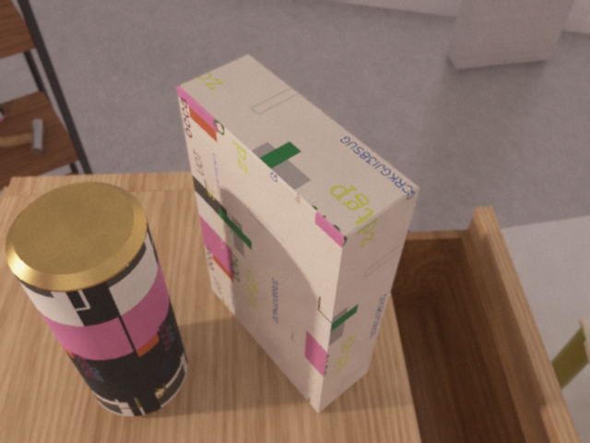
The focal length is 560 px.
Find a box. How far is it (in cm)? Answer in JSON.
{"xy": [294, 223], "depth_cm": 20.8}
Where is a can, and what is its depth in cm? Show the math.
Location: (101, 293)
Endpoints: (54, 332), (159, 263)
Apparent size = √((159 − 54)² + (332 − 263)²) = 126 px
Real size ≈ 5.1 cm
Depth = focal length × real size ÷ apparent size = 560 × 5.1 ÷ 126 = 22.7 cm
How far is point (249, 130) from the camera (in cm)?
21.5
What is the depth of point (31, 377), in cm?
31.5
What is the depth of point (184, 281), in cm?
35.7
